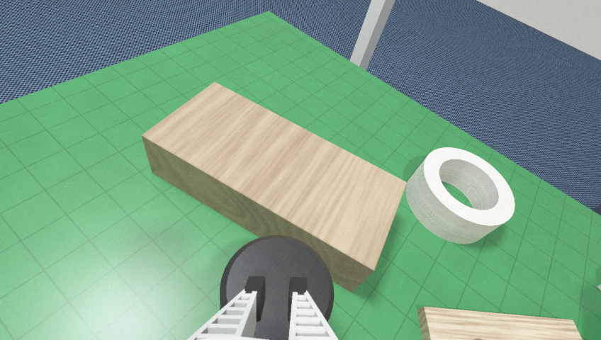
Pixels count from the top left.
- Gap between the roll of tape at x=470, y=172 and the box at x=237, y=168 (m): 0.04
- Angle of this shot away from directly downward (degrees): 40
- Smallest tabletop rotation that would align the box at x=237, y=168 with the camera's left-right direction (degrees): 28
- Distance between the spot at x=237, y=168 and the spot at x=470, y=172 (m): 0.31
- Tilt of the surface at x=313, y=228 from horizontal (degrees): 0
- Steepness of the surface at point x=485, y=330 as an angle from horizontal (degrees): 0
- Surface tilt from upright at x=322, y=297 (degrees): 90
